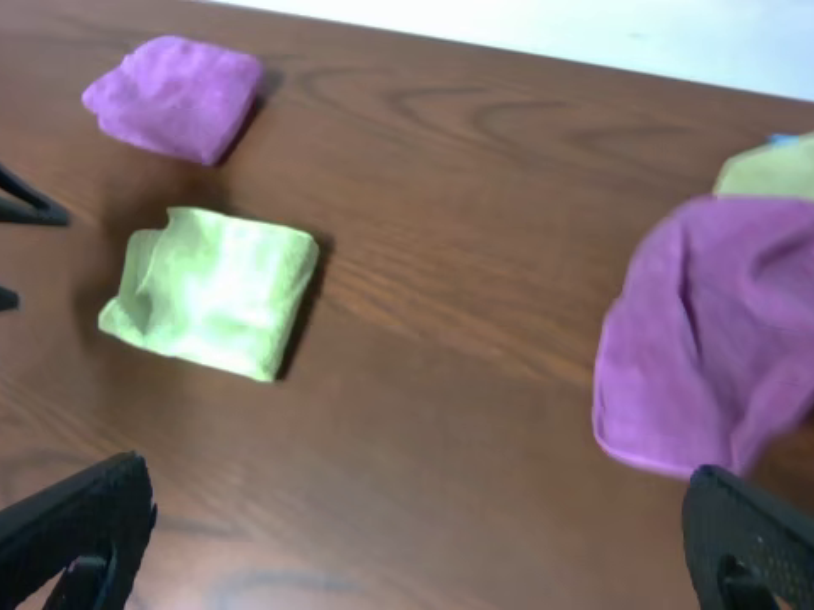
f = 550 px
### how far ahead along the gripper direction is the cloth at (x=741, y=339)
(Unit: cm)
28cm

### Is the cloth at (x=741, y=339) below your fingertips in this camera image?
no

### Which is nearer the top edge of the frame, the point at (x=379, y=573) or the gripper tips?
the gripper tips

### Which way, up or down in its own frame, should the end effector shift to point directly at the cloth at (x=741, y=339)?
down

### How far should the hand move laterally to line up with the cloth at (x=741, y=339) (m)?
right: 0.24m

